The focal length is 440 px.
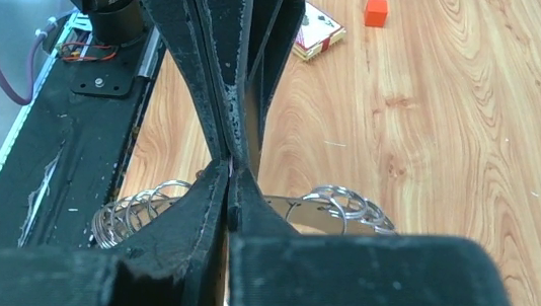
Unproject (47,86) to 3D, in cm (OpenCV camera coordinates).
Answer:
(-26.4, -7.8, 49.4)

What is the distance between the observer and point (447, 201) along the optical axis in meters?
0.438

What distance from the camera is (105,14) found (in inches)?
18.70

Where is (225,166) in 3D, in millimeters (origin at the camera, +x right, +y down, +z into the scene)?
(-15, 4, 143)

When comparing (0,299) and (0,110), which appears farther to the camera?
(0,110)

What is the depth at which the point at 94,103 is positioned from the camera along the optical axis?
484 mm

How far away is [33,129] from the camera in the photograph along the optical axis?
1.514 feet

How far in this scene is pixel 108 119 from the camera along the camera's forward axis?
0.474 meters

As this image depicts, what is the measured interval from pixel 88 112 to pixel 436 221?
0.381 metres

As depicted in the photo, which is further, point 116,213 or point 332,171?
point 332,171

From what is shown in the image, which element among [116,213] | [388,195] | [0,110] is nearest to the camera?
[116,213]

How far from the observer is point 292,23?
17.2 cm

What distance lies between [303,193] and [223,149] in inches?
11.63

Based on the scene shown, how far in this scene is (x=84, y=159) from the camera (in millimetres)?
446

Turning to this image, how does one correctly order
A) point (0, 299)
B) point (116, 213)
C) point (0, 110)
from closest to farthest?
point (0, 299)
point (116, 213)
point (0, 110)

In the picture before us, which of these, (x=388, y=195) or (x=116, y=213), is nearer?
(x=116, y=213)

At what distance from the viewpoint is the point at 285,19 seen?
170 mm

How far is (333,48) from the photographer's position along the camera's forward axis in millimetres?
544

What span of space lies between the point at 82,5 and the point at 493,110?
46.7cm

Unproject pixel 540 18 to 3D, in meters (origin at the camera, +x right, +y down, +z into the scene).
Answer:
(0.362, -0.181, 0.585)

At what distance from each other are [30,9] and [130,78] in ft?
0.677

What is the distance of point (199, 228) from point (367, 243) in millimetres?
61

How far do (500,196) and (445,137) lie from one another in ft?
0.260
